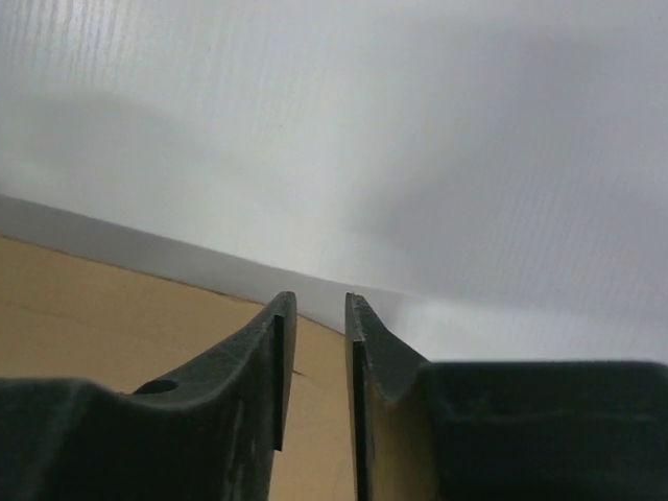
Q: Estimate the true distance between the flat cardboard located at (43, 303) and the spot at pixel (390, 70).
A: approximately 0.185 m
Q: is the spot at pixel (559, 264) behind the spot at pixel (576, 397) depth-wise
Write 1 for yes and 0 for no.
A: 1
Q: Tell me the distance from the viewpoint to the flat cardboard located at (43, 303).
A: approximately 0.203 m
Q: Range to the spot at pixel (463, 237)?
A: approximately 0.204 m
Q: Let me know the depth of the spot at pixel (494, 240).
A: approximately 0.204 m
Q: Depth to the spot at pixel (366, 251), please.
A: approximately 0.203 m
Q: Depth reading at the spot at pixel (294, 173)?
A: approximately 0.197 m
